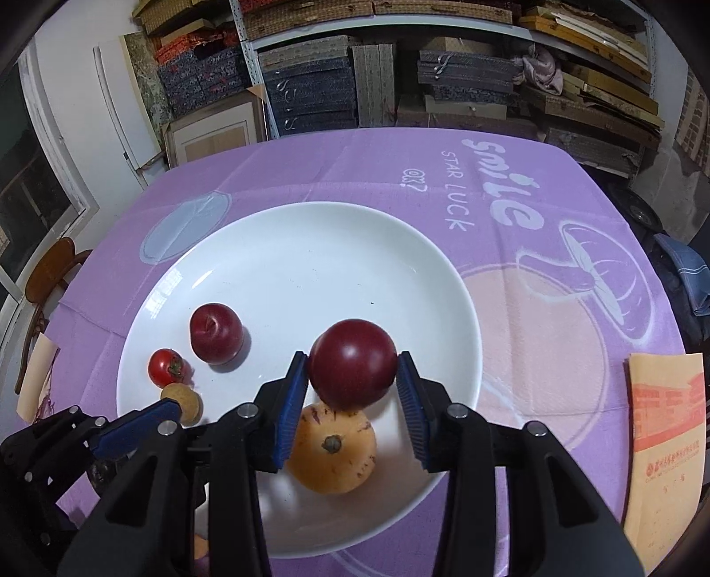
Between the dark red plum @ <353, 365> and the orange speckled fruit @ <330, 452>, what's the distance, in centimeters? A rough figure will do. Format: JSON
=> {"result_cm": 4}
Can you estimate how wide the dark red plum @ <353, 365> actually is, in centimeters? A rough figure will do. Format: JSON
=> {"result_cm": 4}
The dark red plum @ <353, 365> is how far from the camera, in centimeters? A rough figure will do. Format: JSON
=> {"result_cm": 11}
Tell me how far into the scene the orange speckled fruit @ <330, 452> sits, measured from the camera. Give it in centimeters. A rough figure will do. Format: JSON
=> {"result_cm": 11}
